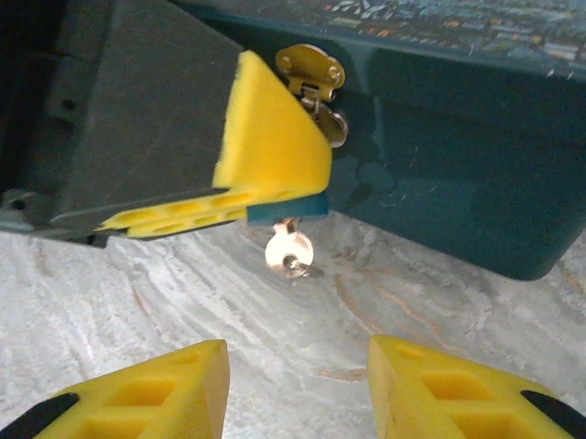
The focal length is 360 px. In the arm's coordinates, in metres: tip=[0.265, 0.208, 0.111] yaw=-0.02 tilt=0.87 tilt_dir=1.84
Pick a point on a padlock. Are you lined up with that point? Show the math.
Padlock: at (286, 209)
Where the gripper would land, going straight down: (358, 357)
Gap right in the picture ≈ -0.003 m
Gap up in the picture ≈ 0.041 m
Picture right, in the arm's axes = (cos(yaw), sin(yaw)) = (cos(-0.02), sin(-0.02)) = (1.000, -0.020)
Picture up, in the arm's axes = (-sin(yaw), cos(yaw)) = (0.020, 1.000)
Move = gap right * picture right + gap up * picture up = -0.003 * (1.000, -0.020) + 0.041 * (0.020, 1.000) = (-0.002, 0.041) m
New position = tip + move = (0.265, 0.208) + (-0.002, 0.041) = (0.263, 0.249) m
Length of the move = sqrt((-0.002)^2 + 0.041^2) = 0.041 m
Lined up (within 0.02 m)? 0.041 >= 0.02, so no
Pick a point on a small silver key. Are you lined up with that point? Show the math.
Small silver key: at (289, 251)
Where the gripper would land, going straight down: (358, 357)
Gap right in the picture ≈ -0.007 m
Gap up in the picture ≈ 0.032 m
Picture right, in the arm's axes = (cos(yaw), sin(yaw)) = (cos(-0.02), sin(-0.02)) = (1.000, -0.020)
Picture up, in the arm's axes = (-sin(yaw), cos(yaw)) = (0.020, 1.000)
Move = gap right * picture right + gap up * picture up = -0.007 * (1.000, -0.020) + 0.032 * (0.020, 1.000) = (-0.006, 0.032) m
New position = tip + move = (0.265, 0.208) + (-0.006, 0.032) = (0.259, 0.240) m
Length of the move = sqrt((-0.006)^2 + 0.032^2) = 0.033 m
Lined up (within 0.02 m)? 0.033 >= 0.02, so no
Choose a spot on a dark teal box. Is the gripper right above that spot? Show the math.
Dark teal box: at (458, 155)
Where the gripper would land, going straight down: (358, 357)
Gap right in the picture ≈ 0.048 m
Gap up in the picture ≈ 0.053 m
Picture right, in the arm's axes = (cos(yaw), sin(yaw)) = (cos(-0.02), sin(-0.02)) = (1.000, -0.020)
Picture up, in the arm's axes = (-sin(yaw), cos(yaw)) = (0.020, 1.000)
Move = gap right * picture right + gap up * picture up = 0.048 * (1.000, -0.020) + 0.053 * (0.020, 1.000) = (0.049, 0.052) m
New position = tip + move = (0.265, 0.208) + (0.049, 0.052) = (0.314, 0.260) m
Length of the move = sqrt(0.049^2 + 0.052^2) = 0.071 m
Lined up (within 0.02 m)? 0.071 >= 0.02, so no
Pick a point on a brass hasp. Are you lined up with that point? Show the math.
Brass hasp: at (313, 69)
Where the gripper would land, going straight down: (358, 357)
Gap right in the picture ≈ 0.011 m (as if seen from straight overhead; perspective puts the point's pixel left of the landing spot)
Gap up in the picture ≈ 0.075 m
Picture right, in the arm's axes = (cos(yaw), sin(yaw)) = (cos(-0.02), sin(-0.02)) = (1.000, -0.020)
Picture up, in the arm's axes = (-sin(yaw), cos(yaw)) = (0.020, 1.000)
Move = gap right * picture right + gap up * picture up = 0.011 * (1.000, -0.020) + 0.075 * (0.020, 1.000) = (0.012, 0.075) m
New position = tip + move = (0.265, 0.208) + (0.012, 0.075) = (0.277, 0.283) m
Length of the move = sqrt(0.012^2 + 0.075^2) = 0.076 m
Lined up (within 0.02 m)? 0.076 >= 0.02, so no
